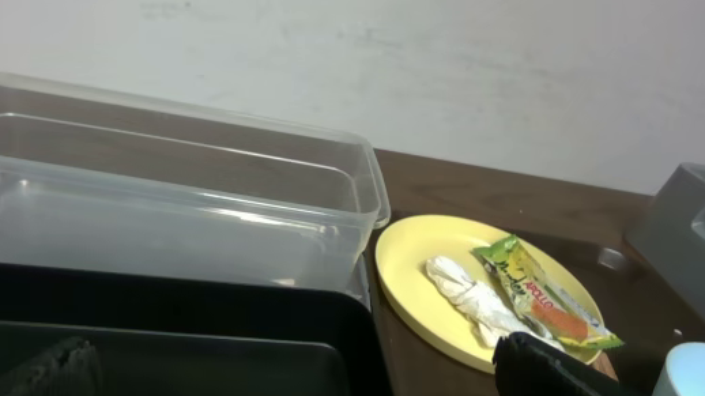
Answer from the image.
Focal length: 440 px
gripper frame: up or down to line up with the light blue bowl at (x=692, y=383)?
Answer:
down
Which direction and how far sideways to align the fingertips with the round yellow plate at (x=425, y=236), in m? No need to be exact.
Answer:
0.12 right
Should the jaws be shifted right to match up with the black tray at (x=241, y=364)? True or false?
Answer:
False
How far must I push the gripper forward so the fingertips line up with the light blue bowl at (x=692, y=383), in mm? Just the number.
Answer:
148
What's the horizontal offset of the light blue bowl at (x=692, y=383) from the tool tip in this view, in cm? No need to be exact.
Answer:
28 right
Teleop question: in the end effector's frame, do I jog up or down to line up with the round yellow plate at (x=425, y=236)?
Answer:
down
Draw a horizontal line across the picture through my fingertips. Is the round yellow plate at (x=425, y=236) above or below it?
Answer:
Above
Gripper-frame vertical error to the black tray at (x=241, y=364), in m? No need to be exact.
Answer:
0.15 down
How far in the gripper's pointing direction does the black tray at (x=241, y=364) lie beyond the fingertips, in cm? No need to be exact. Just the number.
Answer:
14
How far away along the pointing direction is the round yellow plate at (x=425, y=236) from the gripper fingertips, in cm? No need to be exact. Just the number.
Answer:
29
